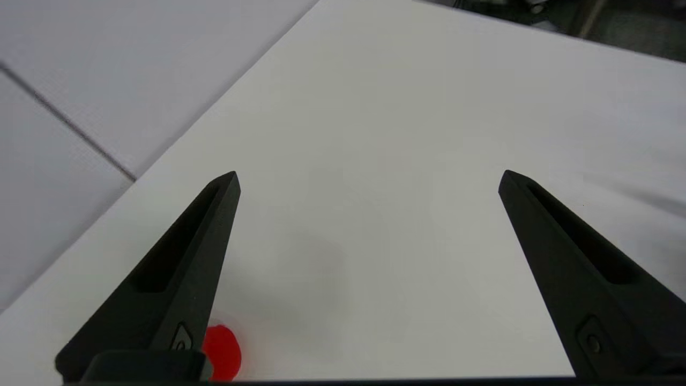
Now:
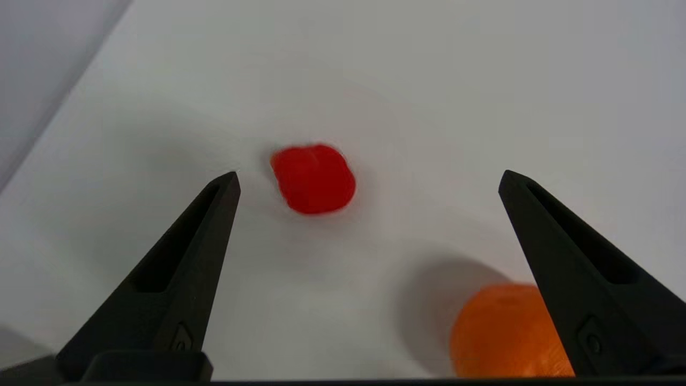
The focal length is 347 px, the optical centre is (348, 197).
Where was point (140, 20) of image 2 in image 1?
[111, 216]
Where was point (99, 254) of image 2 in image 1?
out of view
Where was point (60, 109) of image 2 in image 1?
[28, 284]
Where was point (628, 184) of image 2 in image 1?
[459, 367]
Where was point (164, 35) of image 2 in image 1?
[124, 228]
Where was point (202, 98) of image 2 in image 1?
hidden
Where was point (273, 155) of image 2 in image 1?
hidden
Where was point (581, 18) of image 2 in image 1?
[424, 228]
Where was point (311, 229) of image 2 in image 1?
out of view
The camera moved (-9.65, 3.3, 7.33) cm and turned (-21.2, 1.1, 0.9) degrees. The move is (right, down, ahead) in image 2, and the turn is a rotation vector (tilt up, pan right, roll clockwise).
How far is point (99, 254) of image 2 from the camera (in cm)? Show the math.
In image 1: out of view, so can't triangulate
Depth ≈ 24.7 cm
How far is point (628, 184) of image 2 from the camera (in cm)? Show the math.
In image 1: (459, 367)
Lens distortion: small
With the camera's turn undone = (459, 367) rotated by (21.2, -1.1, -0.9) degrees = (443, 225)
Shift in x = 443 − 628 = -185 px
Pixels from centre = 443 − 348 = 95 px
Depth = (focal length × move right − pixels from centre × move ahead) ÷ shift = (347 × (-9.65) − 95 × 7.33) ÷ (-185) = (-3348.55 − 696.35) ÷ (-185) = -4044.9 ÷ (-185) = 21.9 cm
